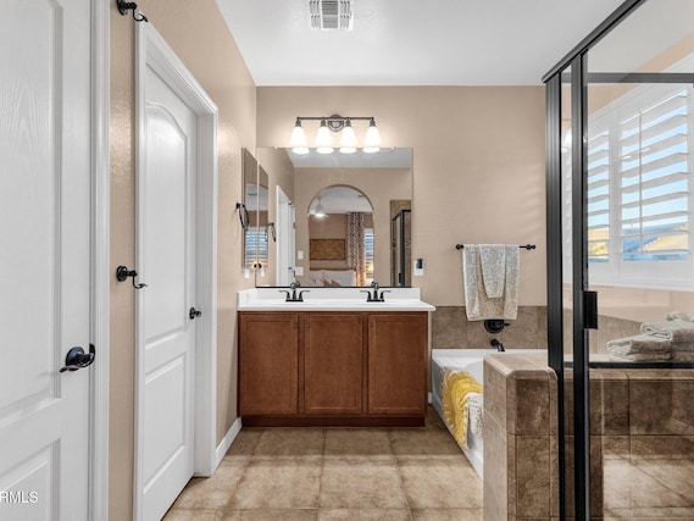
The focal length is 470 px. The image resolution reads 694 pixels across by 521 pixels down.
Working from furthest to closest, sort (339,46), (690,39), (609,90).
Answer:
(339,46)
(609,90)
(690,39)

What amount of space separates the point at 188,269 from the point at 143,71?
1.00 m

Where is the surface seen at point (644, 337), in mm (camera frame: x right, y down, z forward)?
(738, 191, 1185)

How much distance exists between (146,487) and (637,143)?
205 centimetres

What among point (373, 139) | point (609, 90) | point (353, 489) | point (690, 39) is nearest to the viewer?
point (690, 39)

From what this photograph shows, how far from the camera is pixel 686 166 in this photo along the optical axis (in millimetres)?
1044

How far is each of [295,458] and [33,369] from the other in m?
1.88

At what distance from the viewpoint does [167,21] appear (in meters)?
1.90

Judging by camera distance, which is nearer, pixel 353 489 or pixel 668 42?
pixel 668 42

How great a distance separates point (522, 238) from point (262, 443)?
2.52 metres

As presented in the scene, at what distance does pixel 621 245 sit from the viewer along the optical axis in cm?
128

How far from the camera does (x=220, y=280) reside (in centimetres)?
266

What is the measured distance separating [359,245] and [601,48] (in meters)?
2.54

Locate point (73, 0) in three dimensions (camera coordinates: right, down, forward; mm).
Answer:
(-741, -705, 1273)

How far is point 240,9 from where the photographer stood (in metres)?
2.69

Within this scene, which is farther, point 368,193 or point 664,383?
point 368,193

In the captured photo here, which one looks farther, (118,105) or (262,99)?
(262,99)

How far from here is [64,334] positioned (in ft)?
4.08

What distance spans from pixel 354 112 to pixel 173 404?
8.63 ft

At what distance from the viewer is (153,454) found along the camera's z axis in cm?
195

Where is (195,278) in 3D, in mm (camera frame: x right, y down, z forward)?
(-786, 95, 2446)

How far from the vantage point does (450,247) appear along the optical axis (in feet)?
12.6

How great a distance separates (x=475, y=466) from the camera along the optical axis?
259cm
